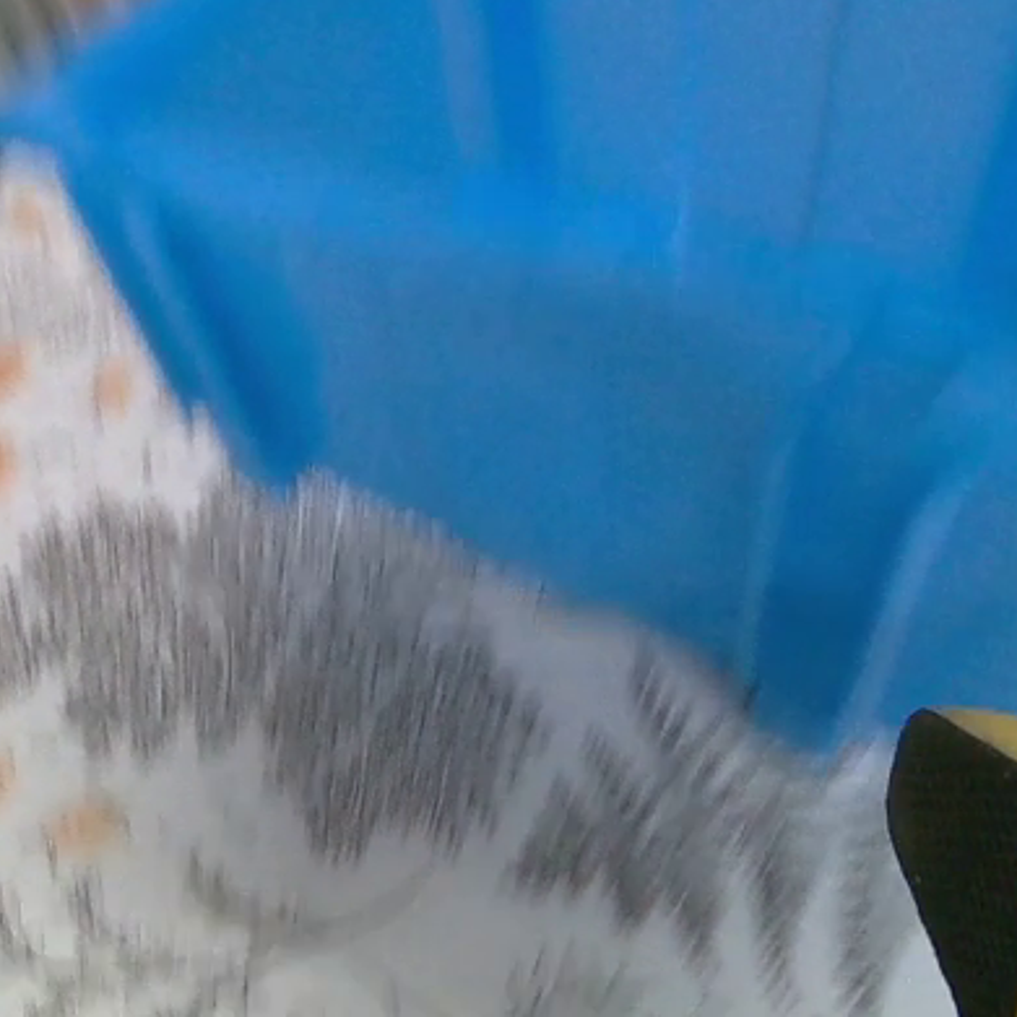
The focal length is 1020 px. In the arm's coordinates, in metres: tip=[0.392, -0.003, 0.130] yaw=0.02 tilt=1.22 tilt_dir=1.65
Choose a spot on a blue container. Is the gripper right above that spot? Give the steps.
Blue container: pixel (708, 290)
Where the gripper would land: below the image
Error right in the image ≈ 0.042 m
Error up in the image ≈ 0.063 m
Image right, in the arm's axes = (cos(yaw), sin(yaw)) = (cos(0.02), sin(0.02)) = (1.000, 0.020)
Image up, in the arm's axes = (-sin(yaw), cos(yaw)) = (-0.020, 1.000)
Move = error right × image right + error up × image up = 0.042 × (1.000, 0.020) + 0.063 × (-0.020, 1.000) = (0.041, 0.064) m
Target = tip + move = (0.392, -0.003) + (0.041, 0.064) = (0.433, 0.061) m
Distance to move = √(0.041² + 0.064²) = 0.076 m
Lined up (within 0.02 m)? 0.076 ≥ 0.02, so no
